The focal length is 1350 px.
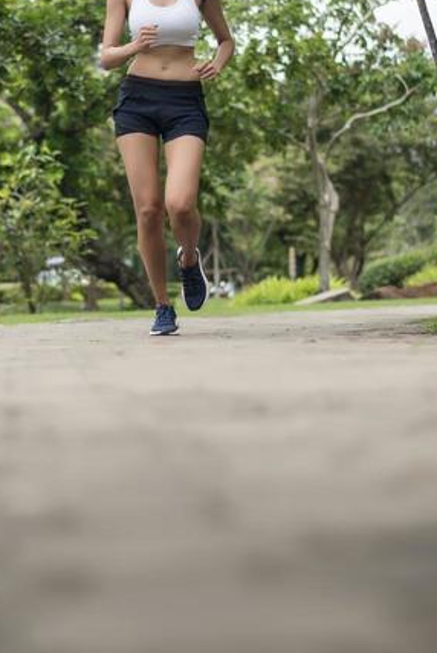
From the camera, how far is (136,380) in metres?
2.80

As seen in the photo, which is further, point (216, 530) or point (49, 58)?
point (49, 58)

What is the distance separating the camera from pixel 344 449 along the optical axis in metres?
1.71

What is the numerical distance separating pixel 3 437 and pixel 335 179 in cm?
3756

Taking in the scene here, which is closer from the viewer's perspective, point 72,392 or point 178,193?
point 72,392

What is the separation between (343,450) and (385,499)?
0.33 metres

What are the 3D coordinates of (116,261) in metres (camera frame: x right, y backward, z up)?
(-1.56, -20.65, 1.00)

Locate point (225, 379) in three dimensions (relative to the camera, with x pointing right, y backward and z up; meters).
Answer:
(0.01, -2.73, -0.10)

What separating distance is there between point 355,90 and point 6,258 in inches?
490

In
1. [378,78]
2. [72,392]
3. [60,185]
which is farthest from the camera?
[378,78]

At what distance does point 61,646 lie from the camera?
0.91 meters

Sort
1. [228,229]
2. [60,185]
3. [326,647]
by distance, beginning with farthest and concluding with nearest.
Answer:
[228,229] > [60,185] > [326,647]

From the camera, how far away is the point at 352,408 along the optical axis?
6.98 ft

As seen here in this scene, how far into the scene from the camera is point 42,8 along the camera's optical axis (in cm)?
1682

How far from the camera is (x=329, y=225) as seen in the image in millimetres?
28085

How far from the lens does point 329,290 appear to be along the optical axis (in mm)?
21292

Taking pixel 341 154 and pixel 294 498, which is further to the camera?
pixel 341 154

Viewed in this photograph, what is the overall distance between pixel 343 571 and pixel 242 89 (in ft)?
70.3

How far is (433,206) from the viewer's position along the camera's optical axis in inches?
2031

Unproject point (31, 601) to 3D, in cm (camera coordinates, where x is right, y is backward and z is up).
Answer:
(-14, -101, -20)

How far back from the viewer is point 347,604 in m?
1.00

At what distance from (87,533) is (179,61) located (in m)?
5.07

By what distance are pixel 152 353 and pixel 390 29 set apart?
24.8 metres
